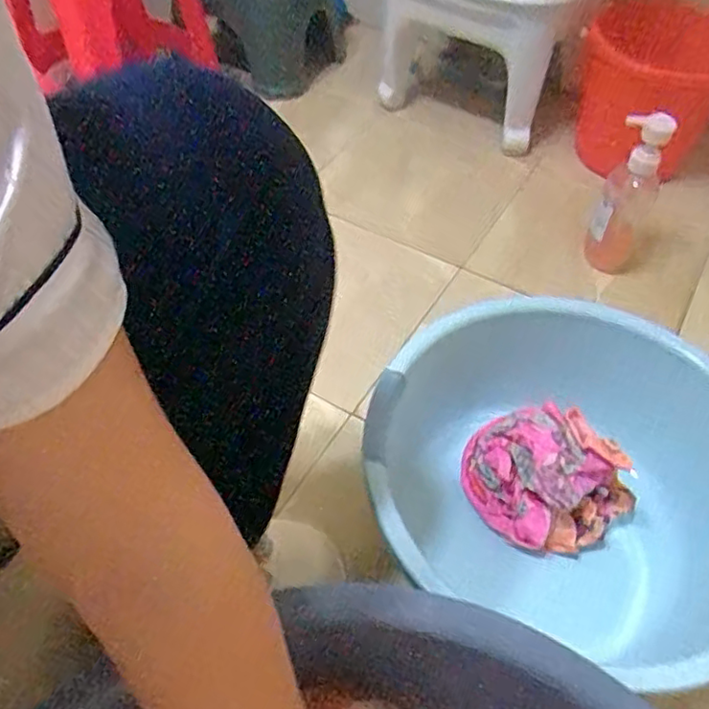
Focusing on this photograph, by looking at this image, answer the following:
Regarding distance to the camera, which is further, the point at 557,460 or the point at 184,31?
the point at 184,31

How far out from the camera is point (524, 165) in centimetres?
103.8

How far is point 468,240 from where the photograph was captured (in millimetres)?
1158

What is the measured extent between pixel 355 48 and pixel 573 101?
43.8 cm

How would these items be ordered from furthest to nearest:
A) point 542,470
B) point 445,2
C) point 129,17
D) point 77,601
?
point 129,17, point 445,2, point 542,470, point 77,601

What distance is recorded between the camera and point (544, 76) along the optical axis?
100.6 cm

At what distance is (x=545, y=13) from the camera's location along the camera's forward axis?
2.922 ft

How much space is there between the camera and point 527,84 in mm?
1031

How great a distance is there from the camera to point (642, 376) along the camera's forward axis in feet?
2.017

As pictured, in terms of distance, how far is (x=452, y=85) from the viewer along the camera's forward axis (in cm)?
116.1

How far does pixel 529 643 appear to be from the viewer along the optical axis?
1.294ft

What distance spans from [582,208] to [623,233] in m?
0.072

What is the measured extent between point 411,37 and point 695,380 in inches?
31.58

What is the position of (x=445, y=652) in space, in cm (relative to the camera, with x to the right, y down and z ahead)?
(6.0, 19.5, 40.5)

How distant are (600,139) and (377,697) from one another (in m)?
0.960

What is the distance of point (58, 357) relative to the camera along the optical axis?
20.9 centimetres

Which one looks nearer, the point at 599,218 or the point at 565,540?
the point at 565,540

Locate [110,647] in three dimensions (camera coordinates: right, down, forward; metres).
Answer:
(-0.105, 0.126, 0.269)

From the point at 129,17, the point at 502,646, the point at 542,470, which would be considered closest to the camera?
the point at 502,646

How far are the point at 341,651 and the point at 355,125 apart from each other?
41.70 inches

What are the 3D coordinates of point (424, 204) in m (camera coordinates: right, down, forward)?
(0.134, -0.285, 1.185)

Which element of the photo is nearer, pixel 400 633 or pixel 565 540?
pixel 400 633

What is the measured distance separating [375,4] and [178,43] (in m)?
0.351
